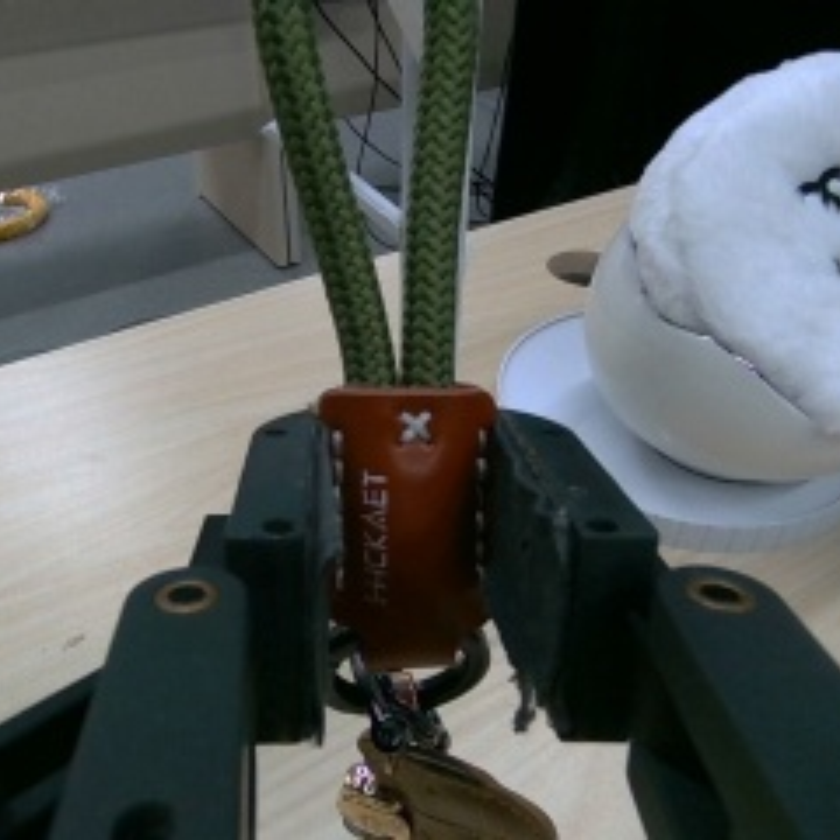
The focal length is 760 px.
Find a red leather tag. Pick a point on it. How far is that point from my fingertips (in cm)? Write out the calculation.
Where the fingertips would meet: at (411, 470), depth ≈ 11.4 cm
Red leather tag: at (411, 432), depth ≈ 9.3 cm
Ahead = object depth − fingertip depth = 9.3 − 11.4 = -2.1 cm
Right of the fingertips ≈ -0.2 cm
Down from the fingertips ≈ -0.6 cm
Straight-line distance = √(ahead² + right² + down²) = √((-2.1)² + (-0.2)² + (-0.6)²) = 2.2 cm
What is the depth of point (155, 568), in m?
0.308
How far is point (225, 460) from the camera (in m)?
0.358
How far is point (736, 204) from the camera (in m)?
0.261
